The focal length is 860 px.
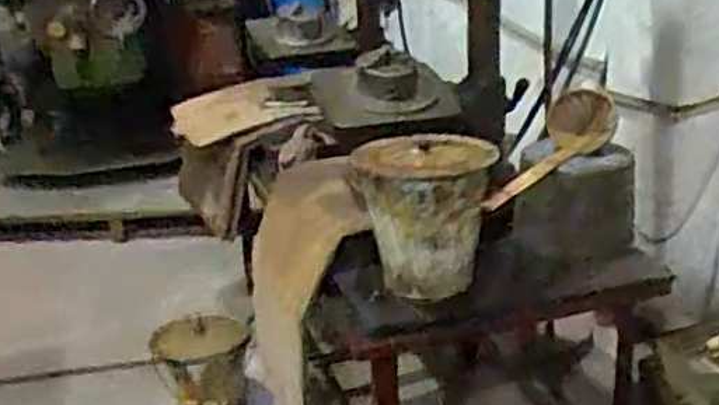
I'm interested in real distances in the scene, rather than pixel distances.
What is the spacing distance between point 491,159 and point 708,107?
0.950 meters

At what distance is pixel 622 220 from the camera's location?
1567 millimetres

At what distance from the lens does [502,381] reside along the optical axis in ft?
8.456

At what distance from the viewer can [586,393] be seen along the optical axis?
7.732 ft

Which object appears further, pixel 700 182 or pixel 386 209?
pixel 700 182

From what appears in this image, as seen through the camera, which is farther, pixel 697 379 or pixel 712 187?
pixel 712 187

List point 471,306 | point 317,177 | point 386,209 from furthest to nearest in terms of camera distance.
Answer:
point 317,177
point 471,306
point 386,209

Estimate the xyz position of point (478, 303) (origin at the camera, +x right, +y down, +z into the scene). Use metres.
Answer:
(0.241, 0.203, 1.714)

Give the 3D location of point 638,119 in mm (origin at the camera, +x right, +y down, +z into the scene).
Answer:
(733, -218, 2206)

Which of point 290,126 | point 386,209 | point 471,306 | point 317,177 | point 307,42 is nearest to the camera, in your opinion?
point 386,209

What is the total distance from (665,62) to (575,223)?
764mm

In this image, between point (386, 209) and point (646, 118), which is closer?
point (386, 209)

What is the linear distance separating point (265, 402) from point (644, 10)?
1557mm

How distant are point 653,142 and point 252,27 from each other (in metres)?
1.290

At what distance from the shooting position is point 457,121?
67.89 inches

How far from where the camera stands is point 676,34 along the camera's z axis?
2084mm

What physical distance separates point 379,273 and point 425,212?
0.164 meters

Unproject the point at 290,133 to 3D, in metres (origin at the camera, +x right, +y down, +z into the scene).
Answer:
(-0.181, -0.184, 2.312)

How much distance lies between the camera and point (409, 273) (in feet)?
5.034

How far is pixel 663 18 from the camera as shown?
2089 millimetres

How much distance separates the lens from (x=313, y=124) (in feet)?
7.149

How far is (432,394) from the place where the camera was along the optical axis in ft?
7.984

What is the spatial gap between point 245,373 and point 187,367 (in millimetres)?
315
